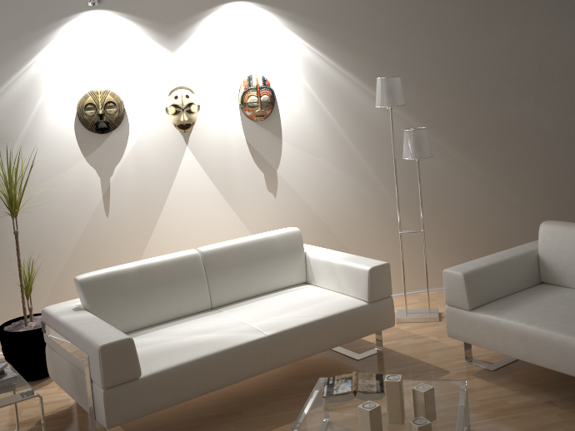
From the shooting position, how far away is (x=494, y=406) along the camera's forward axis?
3718 millimetres

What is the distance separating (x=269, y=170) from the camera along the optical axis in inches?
209

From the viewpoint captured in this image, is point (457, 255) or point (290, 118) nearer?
point (290, 118)

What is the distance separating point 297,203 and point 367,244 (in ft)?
2.05

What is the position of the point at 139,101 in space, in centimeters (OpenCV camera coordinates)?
(-103, -80, 509)

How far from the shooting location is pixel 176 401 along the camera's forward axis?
3652 millimetres

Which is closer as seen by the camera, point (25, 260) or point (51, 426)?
point (51, 426)

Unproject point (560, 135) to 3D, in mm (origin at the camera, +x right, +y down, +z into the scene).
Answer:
(2156, -630, 5644)

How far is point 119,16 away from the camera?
4972 millimetres

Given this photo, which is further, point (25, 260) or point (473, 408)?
point (25, 260)

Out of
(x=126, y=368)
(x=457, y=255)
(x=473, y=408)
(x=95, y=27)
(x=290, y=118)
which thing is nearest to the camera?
(x=126, y=368)

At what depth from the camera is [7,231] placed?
5.10 m

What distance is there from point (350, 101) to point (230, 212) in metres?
1.19

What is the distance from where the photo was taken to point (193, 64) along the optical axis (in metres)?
5.11

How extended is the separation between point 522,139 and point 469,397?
2.48 meters

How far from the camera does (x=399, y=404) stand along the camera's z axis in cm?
308

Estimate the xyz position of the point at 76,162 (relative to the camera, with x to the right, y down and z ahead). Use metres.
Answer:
(-1.45, -0.37, 5.10)

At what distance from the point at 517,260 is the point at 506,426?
1044 mm

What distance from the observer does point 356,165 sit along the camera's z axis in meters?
5.42

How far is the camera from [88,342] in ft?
11.5

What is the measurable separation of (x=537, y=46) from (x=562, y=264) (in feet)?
6.94

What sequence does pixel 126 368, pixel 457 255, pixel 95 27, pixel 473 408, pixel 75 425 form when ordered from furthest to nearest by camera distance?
pixel 457 255 → pixel 95 27 → pixel 75 425 → pixel 473 408 → pixel 126 368

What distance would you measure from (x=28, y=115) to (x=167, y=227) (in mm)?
1216
